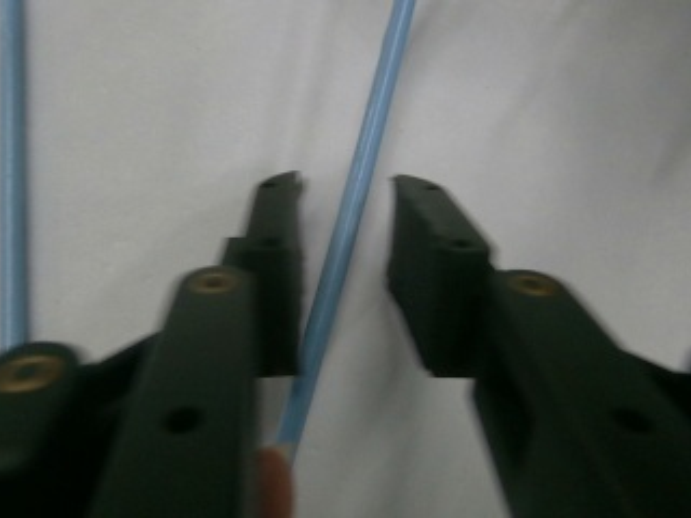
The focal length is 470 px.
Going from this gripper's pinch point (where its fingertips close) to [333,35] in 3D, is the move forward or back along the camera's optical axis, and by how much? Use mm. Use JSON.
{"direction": "forward", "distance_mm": 21}

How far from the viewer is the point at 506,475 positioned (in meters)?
0.068

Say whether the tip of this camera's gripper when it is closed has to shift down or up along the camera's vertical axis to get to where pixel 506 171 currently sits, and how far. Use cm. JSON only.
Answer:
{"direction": "up", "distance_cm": 1.9}

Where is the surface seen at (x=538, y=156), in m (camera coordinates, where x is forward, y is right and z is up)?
(0.134, 0.054, 0.029)

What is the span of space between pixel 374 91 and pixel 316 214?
4.0 centimetres

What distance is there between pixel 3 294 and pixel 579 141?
152 millimetres

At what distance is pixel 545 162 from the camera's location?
0.440 ft

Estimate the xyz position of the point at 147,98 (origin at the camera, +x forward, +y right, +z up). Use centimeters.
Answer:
(11.2, -4.9, 4.0)

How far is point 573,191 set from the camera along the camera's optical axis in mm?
134

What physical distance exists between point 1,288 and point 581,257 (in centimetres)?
14.0

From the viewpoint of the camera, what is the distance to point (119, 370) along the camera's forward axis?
64mm

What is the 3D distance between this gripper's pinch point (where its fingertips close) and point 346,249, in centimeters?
0.7

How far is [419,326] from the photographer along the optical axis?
0.277 feet

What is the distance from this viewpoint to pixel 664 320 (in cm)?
13.0

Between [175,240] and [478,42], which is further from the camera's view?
[478,42]

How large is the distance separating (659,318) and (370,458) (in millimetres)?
88

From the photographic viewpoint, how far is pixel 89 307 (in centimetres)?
9.8

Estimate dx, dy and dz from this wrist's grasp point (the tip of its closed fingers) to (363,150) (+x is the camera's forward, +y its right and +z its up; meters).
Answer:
(0.014, 0.006, 0.024)

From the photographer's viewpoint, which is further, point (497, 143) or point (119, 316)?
point (497, 143)

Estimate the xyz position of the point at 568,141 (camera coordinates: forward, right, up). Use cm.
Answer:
(13.8, 6.4, 3.4)

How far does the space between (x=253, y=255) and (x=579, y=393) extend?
50 millimetres

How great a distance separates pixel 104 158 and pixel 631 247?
0.458 feet

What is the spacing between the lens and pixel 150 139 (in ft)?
0.361

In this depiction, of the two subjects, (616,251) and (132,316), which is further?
(616,251)

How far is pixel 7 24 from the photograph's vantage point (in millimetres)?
109
